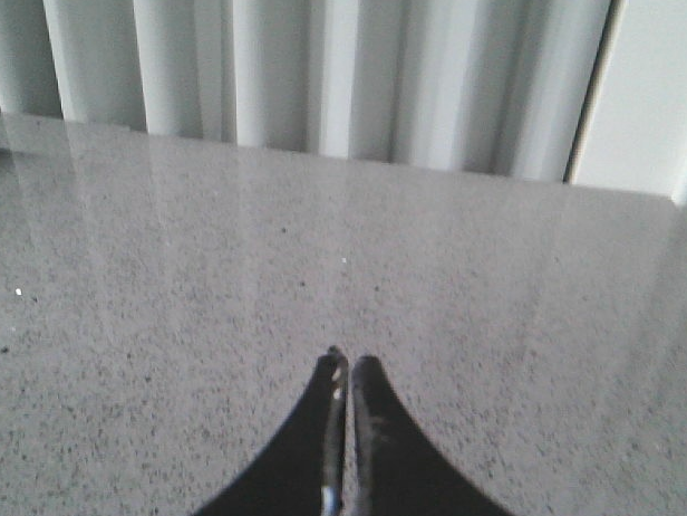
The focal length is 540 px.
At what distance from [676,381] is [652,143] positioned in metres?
0.343

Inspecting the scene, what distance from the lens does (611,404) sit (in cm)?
33.9

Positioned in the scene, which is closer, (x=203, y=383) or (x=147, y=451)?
(x=147, y=451)

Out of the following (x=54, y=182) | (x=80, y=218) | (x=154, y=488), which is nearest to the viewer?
(x=154, y=488)

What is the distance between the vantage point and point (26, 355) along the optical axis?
13.61 inches

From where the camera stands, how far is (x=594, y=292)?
17.66 inches

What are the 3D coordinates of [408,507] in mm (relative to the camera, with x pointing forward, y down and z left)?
(65, 29, -8)

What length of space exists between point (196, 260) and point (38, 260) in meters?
0.121

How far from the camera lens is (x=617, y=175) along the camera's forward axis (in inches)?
24.90

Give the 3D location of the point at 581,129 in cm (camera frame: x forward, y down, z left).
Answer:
(62.8, -14.9, -27.5)

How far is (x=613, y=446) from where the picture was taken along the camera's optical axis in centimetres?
31.1

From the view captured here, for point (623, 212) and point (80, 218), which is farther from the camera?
point (623, 212)

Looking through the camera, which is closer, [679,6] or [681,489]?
[681,489]

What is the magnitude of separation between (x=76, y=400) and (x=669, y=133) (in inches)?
24.30

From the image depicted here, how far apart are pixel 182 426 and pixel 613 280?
36.4cm

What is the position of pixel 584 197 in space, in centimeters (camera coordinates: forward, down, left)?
(61.8, -6.9, -27.4)

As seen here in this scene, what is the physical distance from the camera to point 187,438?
29.9cm

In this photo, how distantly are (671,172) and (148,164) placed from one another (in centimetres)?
59.1

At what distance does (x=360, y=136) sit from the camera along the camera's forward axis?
67.6cm

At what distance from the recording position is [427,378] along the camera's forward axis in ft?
1.148

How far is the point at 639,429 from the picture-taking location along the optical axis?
32.3 centimetres

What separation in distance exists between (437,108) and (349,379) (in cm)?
58.6

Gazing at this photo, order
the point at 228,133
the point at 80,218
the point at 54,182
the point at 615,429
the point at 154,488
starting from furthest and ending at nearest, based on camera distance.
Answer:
1. the point at 228,133
2. the point at 54,182
3. the point at 80,218
4. the point at 615,429
5. the point at 154,488
